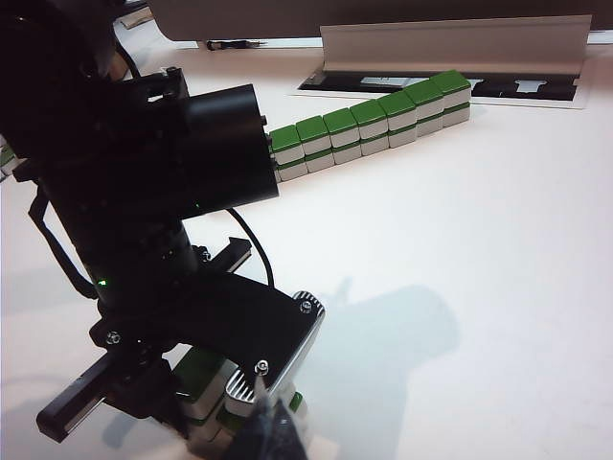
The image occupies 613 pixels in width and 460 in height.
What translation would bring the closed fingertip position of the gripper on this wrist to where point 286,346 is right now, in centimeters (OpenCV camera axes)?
(-0.4, 2.2, 12.4)

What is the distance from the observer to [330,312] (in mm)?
360

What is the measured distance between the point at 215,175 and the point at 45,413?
14.2cm

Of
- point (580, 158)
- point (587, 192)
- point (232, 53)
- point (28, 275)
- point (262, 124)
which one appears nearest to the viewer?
point (262, 124)

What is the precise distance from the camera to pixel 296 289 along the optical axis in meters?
0.39

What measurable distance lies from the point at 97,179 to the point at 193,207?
0.148 ft

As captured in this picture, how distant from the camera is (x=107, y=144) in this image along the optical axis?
0.631ft

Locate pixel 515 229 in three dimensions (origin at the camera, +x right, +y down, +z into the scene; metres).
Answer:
(0.175, 0.001, 0.376)

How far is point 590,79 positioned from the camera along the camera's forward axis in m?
0.50

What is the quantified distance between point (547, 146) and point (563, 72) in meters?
0.15

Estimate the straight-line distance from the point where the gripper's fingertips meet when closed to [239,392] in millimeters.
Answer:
127

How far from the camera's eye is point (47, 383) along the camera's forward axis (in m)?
0.38

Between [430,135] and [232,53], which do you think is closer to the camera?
[430,135]

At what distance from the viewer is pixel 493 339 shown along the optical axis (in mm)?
311

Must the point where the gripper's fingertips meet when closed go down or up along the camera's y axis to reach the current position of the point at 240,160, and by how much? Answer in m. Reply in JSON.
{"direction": "up", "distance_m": 0.070}

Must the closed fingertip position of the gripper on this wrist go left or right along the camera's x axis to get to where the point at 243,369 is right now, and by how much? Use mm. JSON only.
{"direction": "left", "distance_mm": 24}

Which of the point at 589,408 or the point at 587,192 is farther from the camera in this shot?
the point at 587,192

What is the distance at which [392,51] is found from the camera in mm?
640

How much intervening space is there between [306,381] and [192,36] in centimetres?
78.1

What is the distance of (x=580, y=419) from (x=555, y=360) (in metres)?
0.04

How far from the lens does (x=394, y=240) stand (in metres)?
0.40

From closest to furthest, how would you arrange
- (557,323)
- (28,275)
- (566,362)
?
(566,362) → (557,323) → (28,275)

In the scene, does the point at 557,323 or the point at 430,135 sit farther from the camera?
the point at 430,135

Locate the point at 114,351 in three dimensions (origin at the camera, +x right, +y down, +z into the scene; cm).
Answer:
(-10.9, 6.8, 24.1)

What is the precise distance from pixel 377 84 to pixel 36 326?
0.51 metres

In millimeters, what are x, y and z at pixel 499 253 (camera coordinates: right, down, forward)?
(155, 21, 362)

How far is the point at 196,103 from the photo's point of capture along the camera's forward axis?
0.681ft
